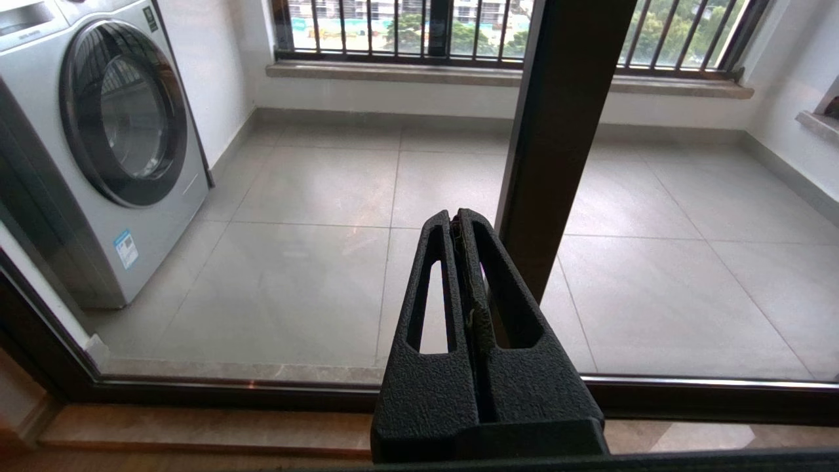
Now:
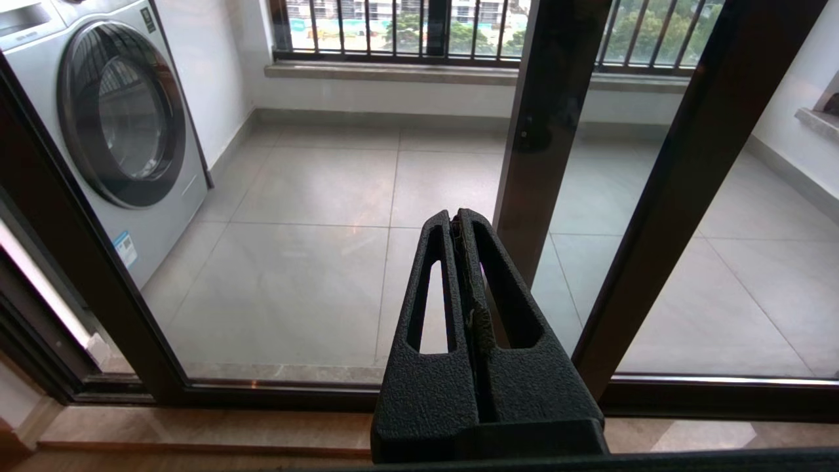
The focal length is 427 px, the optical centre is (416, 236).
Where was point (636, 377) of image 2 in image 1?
[636, 379]
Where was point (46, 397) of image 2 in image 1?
[46, 396]
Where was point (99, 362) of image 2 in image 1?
[97, 363]
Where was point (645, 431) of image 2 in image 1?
[645, 433]
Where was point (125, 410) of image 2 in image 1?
[125, 410]
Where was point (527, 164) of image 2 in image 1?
[530, 166]
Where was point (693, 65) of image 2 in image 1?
[695, 68]
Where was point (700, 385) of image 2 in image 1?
[700, 388]
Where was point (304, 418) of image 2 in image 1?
[304, 418]
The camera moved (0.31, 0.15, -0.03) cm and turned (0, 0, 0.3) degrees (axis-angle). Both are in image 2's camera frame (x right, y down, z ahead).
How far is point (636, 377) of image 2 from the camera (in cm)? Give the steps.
In image 1: (636, 379)
Lens distortion: small
Corrected for the turn = (636, 379) rotated by (0, 0, -0.3) degrees = (637, 378)
Parallax in x = 637 - 636 = 1 px, too small to triangulate
Depth ≈ 100.5 cm
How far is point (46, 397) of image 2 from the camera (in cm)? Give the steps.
In image 1: (46, 396)
Lens distortion: small
Corrected for the turn = (46, 396) rotated by (0, 0, -0.3) degrees = (47, 398)
Parallax in x = 47 - 46 = 1 px, too small to triangulate
Depth ≈ 97.5 cm
